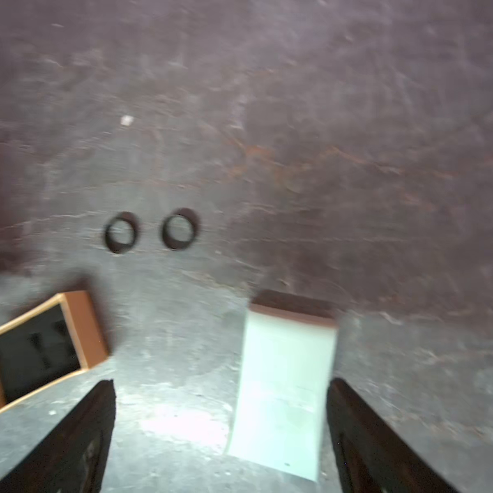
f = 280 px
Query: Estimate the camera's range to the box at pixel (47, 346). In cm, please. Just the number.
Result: 18.5
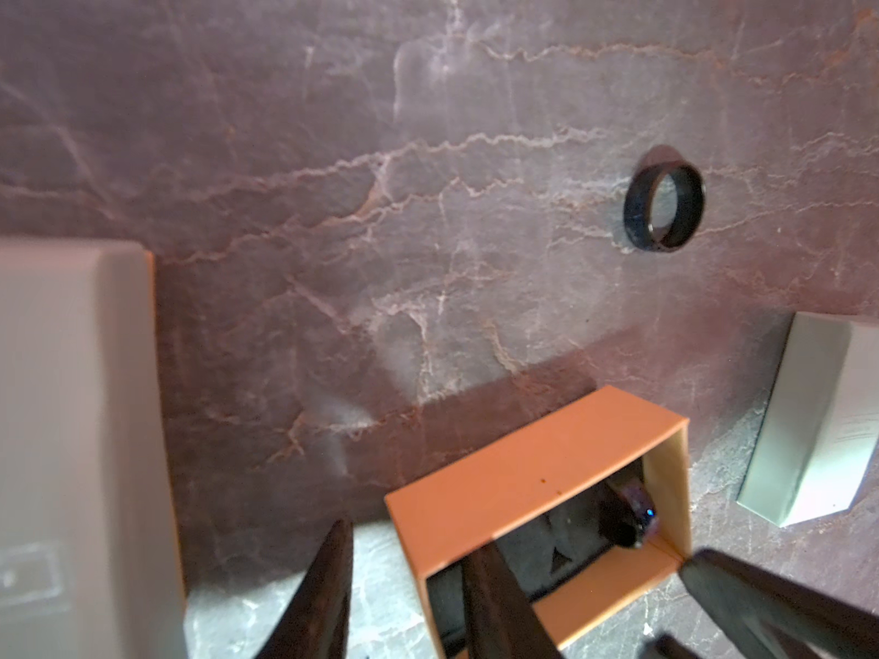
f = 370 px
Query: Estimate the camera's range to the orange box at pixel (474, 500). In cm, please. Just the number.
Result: 8.9
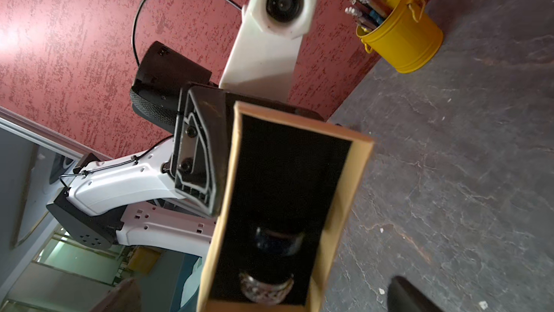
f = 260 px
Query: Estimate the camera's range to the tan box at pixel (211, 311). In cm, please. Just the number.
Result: 9.7
